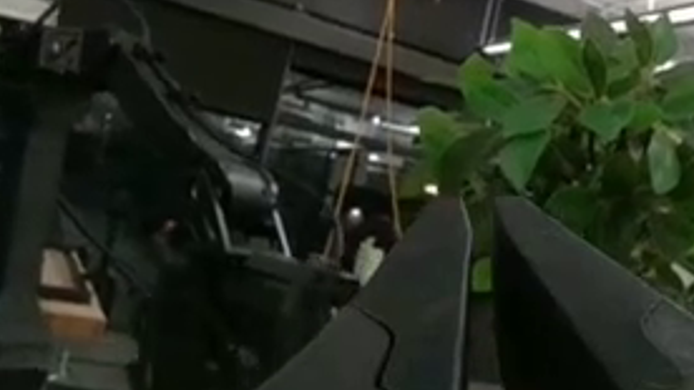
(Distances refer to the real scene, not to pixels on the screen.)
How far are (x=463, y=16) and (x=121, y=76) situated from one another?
4.797m

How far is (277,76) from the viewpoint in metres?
5.063

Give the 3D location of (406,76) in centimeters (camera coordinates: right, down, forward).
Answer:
(38.2, -75.8, 517.3)

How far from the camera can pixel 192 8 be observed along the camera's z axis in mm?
5025

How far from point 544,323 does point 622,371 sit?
17mm

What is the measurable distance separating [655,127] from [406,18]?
16.156 ft

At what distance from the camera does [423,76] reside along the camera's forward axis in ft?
17.025

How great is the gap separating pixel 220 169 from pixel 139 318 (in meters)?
0.123

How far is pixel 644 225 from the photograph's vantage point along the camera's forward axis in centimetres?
41.7

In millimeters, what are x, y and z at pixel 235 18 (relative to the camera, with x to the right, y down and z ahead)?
(-686, -1095, 5059)

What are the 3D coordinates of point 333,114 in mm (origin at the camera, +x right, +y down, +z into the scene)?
(-78, -505, 5077)

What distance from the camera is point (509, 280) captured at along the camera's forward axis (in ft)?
0.305

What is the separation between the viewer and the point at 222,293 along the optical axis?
577 millimetres

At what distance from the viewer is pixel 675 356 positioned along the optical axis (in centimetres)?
6.5

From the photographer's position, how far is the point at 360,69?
5138mm

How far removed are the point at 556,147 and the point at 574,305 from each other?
0.350m

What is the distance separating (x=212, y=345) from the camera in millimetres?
585
